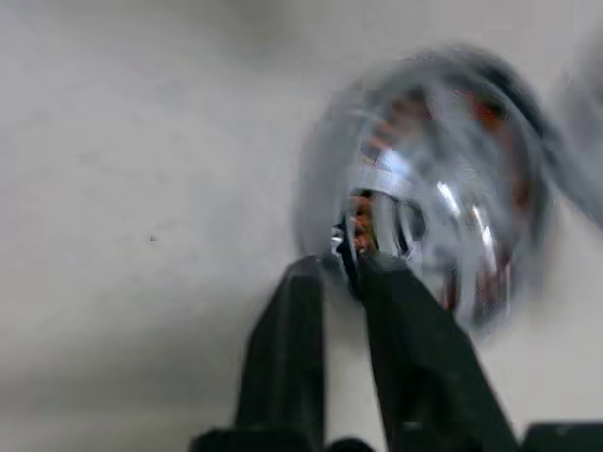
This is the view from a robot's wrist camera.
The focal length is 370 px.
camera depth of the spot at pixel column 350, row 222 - 0.109 meters
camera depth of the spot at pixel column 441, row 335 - 0.067 meters
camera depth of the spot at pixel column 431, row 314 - 0.071 meters
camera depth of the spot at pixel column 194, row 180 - 0.096 meters
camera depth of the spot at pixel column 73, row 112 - 0.083 meters
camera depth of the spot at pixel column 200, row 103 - 0.094 meters
